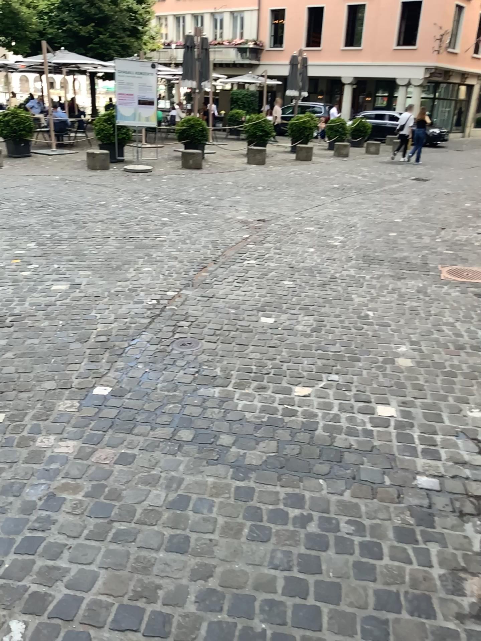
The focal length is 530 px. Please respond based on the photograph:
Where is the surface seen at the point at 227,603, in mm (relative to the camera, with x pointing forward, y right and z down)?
(1690, -37, 921)

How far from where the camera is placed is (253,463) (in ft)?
7.89

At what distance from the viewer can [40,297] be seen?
14.4 ft

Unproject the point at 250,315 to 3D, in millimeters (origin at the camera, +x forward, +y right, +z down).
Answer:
(4152, 86, 16)

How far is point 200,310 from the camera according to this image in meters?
4.23

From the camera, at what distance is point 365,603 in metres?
1.71

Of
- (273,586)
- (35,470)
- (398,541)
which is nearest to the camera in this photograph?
(273,586)

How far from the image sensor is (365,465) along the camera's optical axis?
7.86 ft

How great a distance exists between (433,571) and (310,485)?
1.90 ft

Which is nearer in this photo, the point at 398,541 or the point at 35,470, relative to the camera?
the point at 398,541

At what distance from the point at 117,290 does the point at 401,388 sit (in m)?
2.56

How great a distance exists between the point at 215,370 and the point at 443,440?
1.36 m

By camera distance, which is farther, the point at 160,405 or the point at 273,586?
the point at 160,405

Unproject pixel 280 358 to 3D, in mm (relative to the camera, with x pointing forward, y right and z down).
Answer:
(3457, 267, 290)

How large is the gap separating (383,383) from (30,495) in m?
2.01

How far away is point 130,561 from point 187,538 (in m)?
0.22

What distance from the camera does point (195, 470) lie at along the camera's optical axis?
2.34 metres

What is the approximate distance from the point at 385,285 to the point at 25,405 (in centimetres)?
333

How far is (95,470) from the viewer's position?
7.57 ft

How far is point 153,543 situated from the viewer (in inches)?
75.4

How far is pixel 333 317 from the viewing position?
416cm

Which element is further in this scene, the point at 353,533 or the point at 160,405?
the point at 160,405

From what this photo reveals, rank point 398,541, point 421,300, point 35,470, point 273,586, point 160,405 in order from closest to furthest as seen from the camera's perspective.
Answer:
1. point 273,586
2. point 398,541
3. point 35,470
4. point 160,405
5. point 421,300
